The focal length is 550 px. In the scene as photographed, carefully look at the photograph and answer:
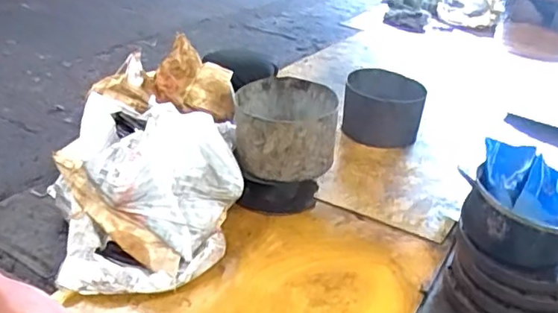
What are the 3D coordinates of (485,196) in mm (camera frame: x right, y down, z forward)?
(410, 79, 1102)

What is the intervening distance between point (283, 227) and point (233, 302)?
0.27 metres

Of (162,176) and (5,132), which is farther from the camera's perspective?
(5,132)

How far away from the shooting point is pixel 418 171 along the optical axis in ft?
5.97

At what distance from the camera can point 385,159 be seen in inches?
73.78

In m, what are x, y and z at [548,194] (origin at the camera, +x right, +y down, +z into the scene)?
(0.565, 0.080, 1.159)

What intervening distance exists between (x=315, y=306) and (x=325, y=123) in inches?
17.70

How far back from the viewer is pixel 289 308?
4.160ft

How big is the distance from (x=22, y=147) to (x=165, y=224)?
68.3cm

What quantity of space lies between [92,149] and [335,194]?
2.307 ft

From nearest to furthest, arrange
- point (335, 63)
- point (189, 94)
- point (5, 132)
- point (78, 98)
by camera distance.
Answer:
point (189, 94), point (5, 132), point (78, 98), point (335, 63)

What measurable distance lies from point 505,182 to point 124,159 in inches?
33.68

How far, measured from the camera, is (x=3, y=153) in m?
1.66

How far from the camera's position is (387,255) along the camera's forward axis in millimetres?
1428

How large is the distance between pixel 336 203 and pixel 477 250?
52.2cm

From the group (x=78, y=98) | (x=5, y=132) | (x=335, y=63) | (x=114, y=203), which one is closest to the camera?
(x=114, y=203)

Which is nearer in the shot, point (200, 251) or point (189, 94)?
point (200, 251)

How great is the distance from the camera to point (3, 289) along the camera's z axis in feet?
1.26

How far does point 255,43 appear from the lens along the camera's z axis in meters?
2.83

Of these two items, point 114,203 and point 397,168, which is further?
point 397,168

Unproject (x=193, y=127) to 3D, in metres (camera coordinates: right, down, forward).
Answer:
(-0.219, -0.074, 1.417)

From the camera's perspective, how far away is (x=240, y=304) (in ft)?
4.17

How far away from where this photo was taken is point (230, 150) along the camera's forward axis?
4.843ft
